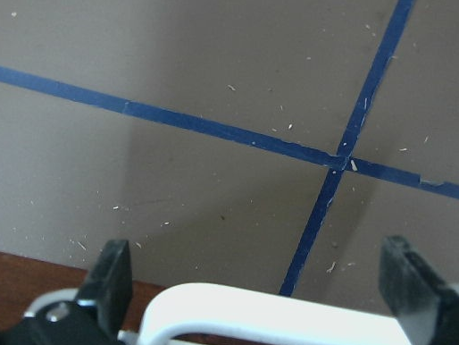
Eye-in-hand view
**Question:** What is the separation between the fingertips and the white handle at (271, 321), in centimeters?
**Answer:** 3.1cm

